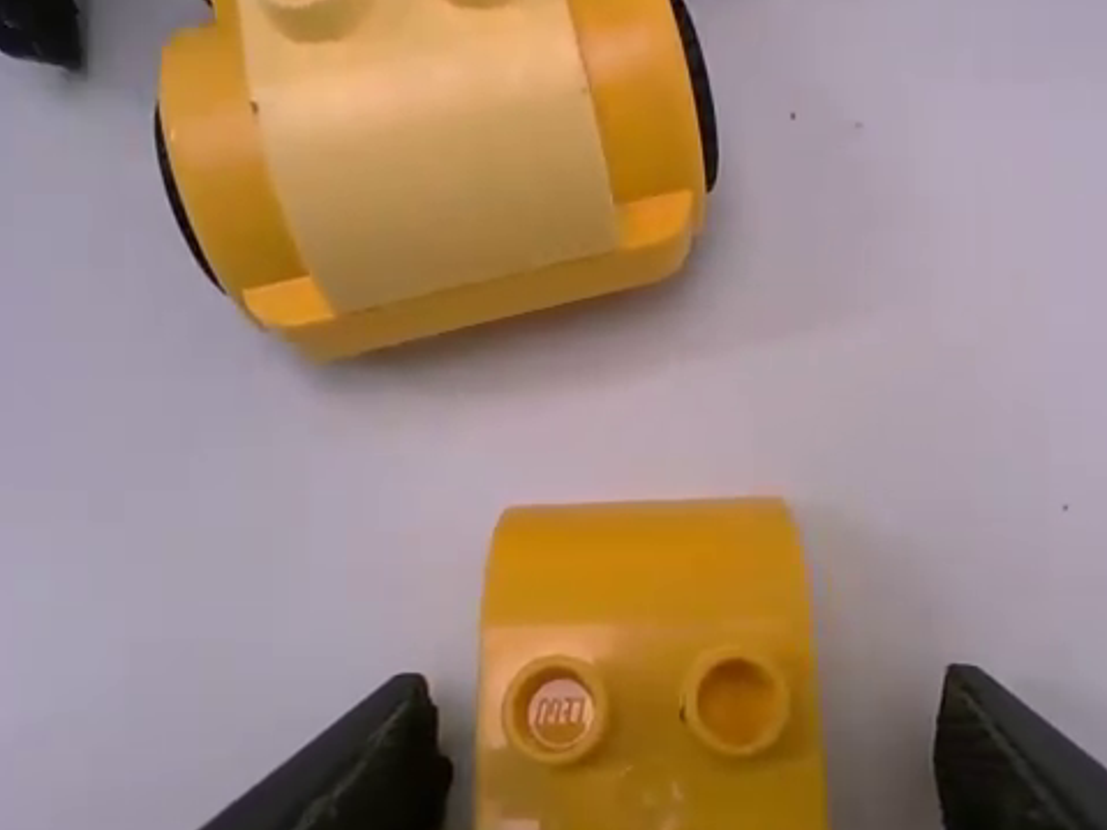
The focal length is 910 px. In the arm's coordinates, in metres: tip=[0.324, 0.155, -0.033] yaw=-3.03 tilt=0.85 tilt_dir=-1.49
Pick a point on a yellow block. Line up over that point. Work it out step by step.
Yellow block: at (650, 747)
Where the gripper would land: (688, 722)
Offset right in the picture ~ -0.004 m
Offset up in the picture ~ -0.003 m
Picture right, in the arm's axes = (cos(yaw), sin(yaw)) = (cos(-3.03), sin(-3.03)) = (-0.994, -0.111)
Picture up, in the arm's axes = (-sin(yaw), cos(yaw)) = (0.111, -0.994)
Move = offset right * picture right + offset up * picture up = -0.004 * (-0.994, -0.111) + (-0.003) * (0.111, -0.994) = (0.004, 0.003) m
Goal = tip + move = (0.324, 0.155) + (0.004, 0.003) = (0.328, 0.158) m
Distance to move = sqrt(0.004**2 + 0.003**2) = 0.005 m
Lined up before the move (within 0.02 m)? 0.005 < 0.02, so yes
